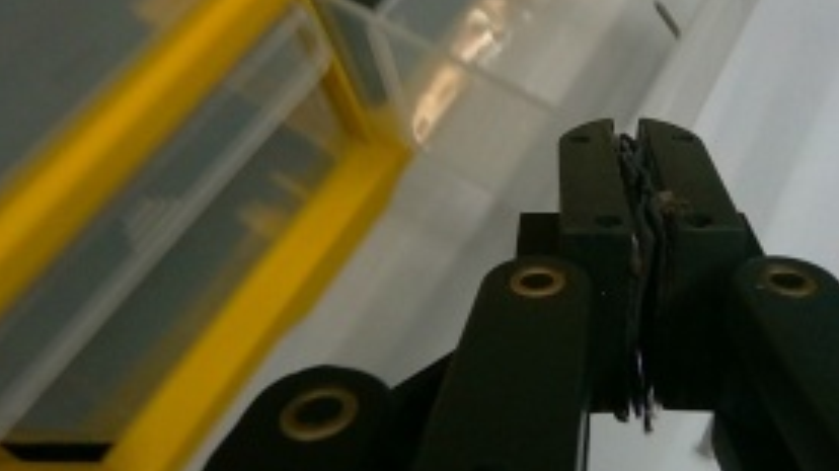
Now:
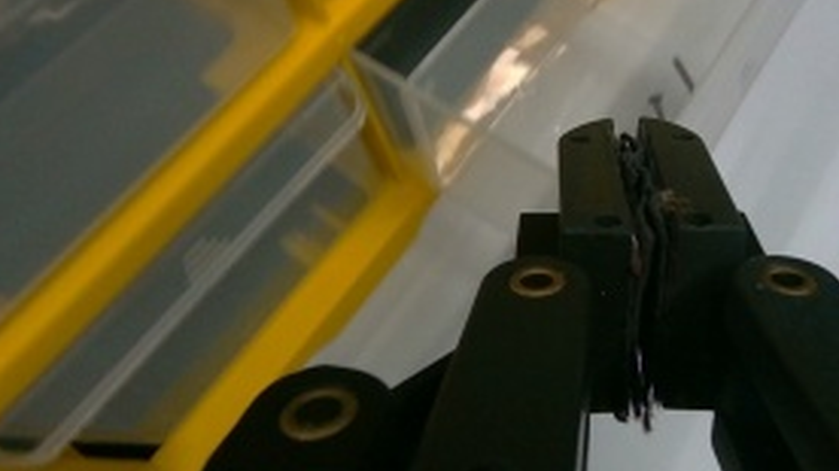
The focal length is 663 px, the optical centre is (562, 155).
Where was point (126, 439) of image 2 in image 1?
[69, 437]
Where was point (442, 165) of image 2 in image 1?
[415, 121]
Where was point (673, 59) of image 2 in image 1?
[654, 5]
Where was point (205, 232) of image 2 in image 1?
[148, 192]
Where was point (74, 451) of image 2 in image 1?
[5, 453]
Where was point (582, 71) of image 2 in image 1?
[556, 23]
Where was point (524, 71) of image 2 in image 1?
[495, 22]
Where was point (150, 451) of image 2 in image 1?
[100, 451]
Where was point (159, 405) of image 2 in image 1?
[108, 397]
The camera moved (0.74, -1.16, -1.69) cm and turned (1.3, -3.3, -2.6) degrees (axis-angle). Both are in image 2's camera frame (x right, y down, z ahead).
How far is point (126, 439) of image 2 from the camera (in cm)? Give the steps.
Same point in image 1: (69, 437)
Lens distortion: small
With the camera's turn undone = (69, 437) rotated by (-1.3, 3.3, 2.6) degrees = (110, 422)
Parallax in y = 422 - 439 = -17 px
Pixels from centre = 422 - 155 = 267 px
Depth = (focal length · move down - pixels from centre · move ahead) / parallax = (663 · (-1.16) - 267 · (-1.69)) / (-17) = (-769.08 - (-451.23)) / (-17) = -317.85 / (-17) = 18.7 cm
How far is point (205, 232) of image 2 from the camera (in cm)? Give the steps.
Same point in image 1: (148, 192)
Lens distortion: small
With the camera's turn undone = (148, 192) rotated by (-1.3, 3.3, 2.6) degrees = (197, 188)
Parallax in y = 188 - 232 = -44 px
Pixels from centre = 188 - 155 = 33 px
Depth = (focal length · move down - pixels from centre · move ahead) / parallax = (663 · (-1.16) - 33 · (-1.69)) / (-44) = (-769.08 - (-55.77)) / (-44) = -713.31 / (-44) = 16.2 cm
